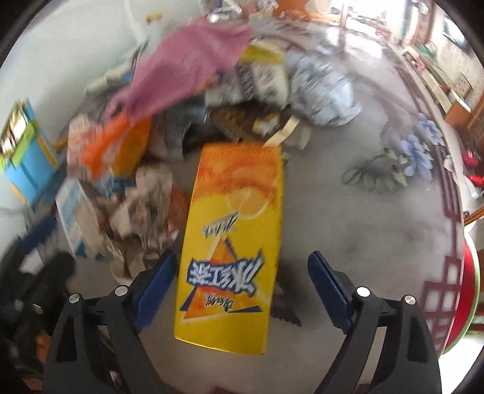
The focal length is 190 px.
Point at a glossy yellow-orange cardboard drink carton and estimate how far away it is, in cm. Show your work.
Pixel: (233, 242)
Endpoints: (183, 240), (279, 252)
Size in the image = √((279 - 183)² + (252 - 240)²) = 97 px
Physical size ≈ 5.6 cm
Distance from the camera = focal length × physical size / size in the image = 190 × 5.6 / 97 = 11.0 cm
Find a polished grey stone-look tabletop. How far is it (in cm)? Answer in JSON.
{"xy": [378, 242], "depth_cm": 11.8}
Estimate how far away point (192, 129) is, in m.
0.179
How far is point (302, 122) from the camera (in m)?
0.173
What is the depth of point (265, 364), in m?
0.099
